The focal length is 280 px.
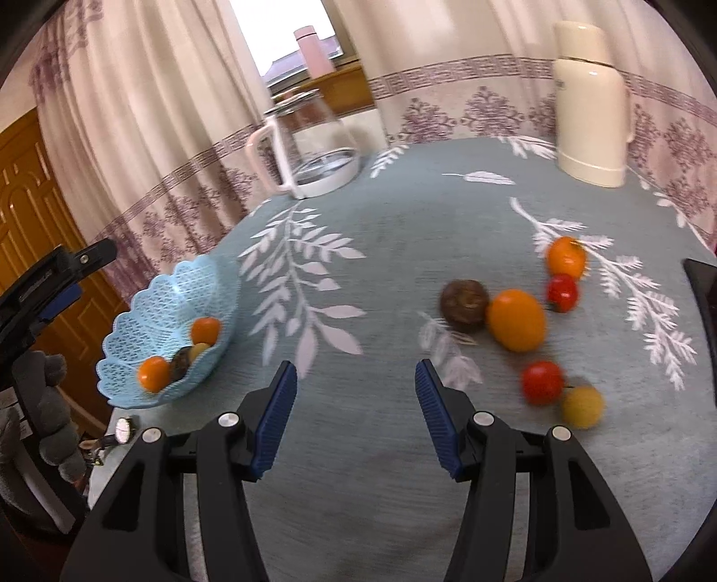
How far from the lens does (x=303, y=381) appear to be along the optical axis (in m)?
0.205

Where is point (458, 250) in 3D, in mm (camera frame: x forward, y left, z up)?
(252, -99, 44)

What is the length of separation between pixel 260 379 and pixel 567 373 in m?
0.236

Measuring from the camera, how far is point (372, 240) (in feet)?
1.022

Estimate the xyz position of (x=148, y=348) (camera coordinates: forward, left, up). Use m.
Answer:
(0.278, 0.269, -0.069)

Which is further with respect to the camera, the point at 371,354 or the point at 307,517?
the point at 371,354

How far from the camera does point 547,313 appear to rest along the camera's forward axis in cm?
17.2

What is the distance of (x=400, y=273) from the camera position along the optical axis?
0.257 metres

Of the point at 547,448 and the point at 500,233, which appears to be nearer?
the point at 547,448

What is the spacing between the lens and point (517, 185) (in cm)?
29.8

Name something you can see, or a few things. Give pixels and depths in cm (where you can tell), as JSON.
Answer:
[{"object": "tablecloth", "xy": [381, 250], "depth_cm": 29.2}, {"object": "yellow fruit", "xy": [582, 406]}, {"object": "red tomato", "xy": [562, 291], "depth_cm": 15.7}, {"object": "blue lattice basket", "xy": [134, 308], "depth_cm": 28.4}, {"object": "smaller orange", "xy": [567, 256], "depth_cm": 16.8}]

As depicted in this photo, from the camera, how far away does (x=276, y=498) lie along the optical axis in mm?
139

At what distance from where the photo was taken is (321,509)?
0.418ft

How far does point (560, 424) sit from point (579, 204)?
0.265 metres

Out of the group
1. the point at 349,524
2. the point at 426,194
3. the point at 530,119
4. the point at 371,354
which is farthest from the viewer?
the point at 530,119

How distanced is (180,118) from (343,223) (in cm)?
68.0

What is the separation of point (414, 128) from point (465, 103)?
0.131m

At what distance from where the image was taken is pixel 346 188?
1.464ft
